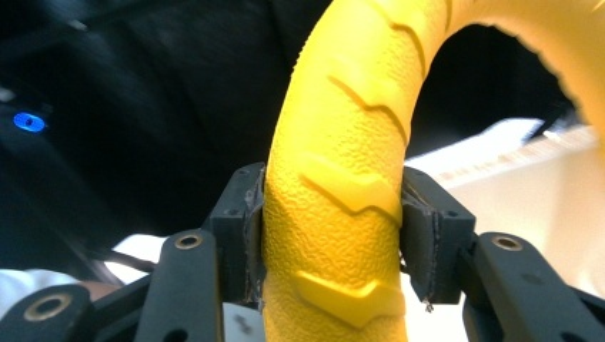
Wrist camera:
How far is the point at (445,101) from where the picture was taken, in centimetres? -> 130.4 cm
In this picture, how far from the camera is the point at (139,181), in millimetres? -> 1339 mm
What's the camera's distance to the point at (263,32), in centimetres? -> 107.2 cm
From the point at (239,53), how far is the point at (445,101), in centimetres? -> 86.5 cm
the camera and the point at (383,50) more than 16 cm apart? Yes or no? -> no
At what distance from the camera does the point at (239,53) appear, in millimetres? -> 1095 mm
